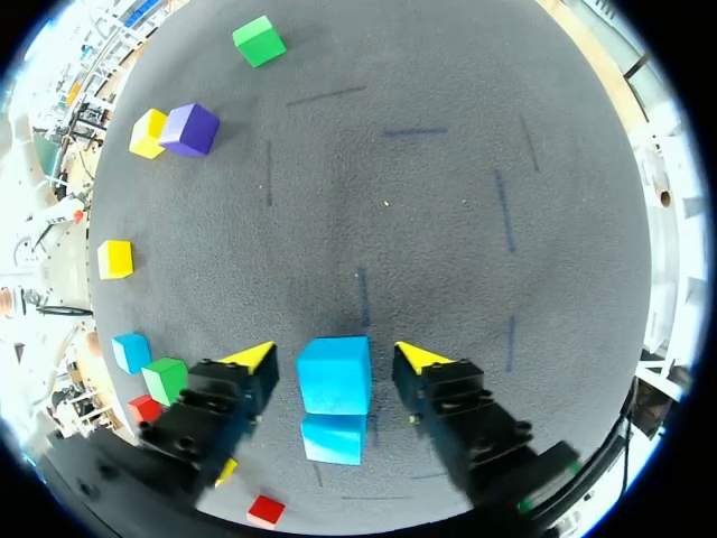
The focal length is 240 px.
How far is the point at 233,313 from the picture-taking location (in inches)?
5.27

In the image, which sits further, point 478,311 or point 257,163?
point 257,163

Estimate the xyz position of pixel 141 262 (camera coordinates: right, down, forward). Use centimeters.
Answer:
(-17.9, 0.1, 15.4)

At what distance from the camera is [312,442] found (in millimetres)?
96

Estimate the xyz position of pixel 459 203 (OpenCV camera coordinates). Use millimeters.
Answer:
(60, -30, 110)

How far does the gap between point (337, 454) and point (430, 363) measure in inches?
2.86

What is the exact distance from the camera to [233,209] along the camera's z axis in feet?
0.436

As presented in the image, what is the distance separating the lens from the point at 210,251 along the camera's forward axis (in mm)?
137

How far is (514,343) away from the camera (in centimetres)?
10.4

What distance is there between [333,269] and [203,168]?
0.390ft

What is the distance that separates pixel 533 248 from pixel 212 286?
0.644 ft

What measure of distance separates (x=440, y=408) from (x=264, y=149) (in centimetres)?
15.6

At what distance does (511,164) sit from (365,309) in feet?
0.387

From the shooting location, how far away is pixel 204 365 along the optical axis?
0.073 metres

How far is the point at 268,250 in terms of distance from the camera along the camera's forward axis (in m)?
0.129

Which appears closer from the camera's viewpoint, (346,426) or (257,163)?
(346,426)

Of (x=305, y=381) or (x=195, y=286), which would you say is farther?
(x=195, y=286)

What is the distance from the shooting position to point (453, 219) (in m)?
0.111

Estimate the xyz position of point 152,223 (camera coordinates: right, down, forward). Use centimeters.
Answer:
(-16.0, -3.2, 14.9)

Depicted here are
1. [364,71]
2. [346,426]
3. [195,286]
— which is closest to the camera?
[346,426]

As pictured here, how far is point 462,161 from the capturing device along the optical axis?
4.27 inches

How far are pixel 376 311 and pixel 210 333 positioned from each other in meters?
0.113

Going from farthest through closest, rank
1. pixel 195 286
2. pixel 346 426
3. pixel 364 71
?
pixel 195 286 → pixel 364 71 → pixel 346 426
